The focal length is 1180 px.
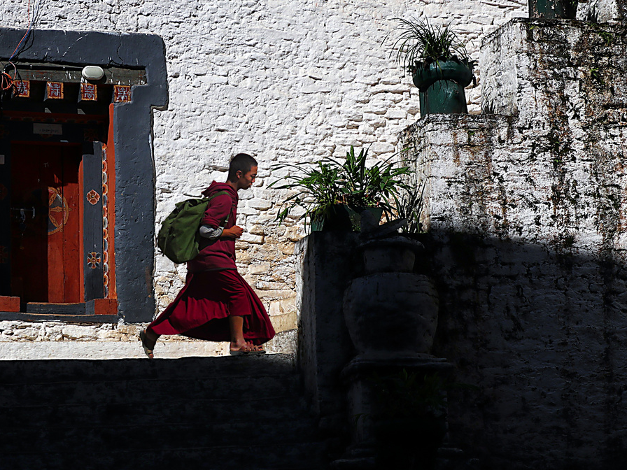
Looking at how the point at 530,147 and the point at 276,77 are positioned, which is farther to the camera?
the point at 276,77

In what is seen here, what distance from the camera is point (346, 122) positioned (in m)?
9.81

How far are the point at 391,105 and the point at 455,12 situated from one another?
1.07 m

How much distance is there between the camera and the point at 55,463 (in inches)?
260

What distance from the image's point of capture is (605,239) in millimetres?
7962

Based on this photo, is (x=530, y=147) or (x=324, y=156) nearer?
(x=530, y=147)

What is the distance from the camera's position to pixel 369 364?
263 inches

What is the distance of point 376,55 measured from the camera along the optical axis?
10007mm

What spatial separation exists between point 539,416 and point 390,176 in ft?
6.01

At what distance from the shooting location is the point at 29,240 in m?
9.59

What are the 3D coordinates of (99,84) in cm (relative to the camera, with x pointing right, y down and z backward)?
(-172, -121, -935)

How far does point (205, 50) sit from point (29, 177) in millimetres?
1802

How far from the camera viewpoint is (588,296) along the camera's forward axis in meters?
7.86

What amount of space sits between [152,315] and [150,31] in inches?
92.0

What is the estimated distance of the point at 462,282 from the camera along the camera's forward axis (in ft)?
25.0

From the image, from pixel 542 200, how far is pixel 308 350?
6.21 feet

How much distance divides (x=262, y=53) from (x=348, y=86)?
768mm

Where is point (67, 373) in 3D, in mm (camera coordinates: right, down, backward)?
(-1551, 873, -7375)

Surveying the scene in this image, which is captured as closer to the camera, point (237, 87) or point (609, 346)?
point (609, 346)

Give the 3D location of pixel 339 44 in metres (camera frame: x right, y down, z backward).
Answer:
(0.22, -1.61, -9.93)

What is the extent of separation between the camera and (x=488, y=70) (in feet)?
27.4
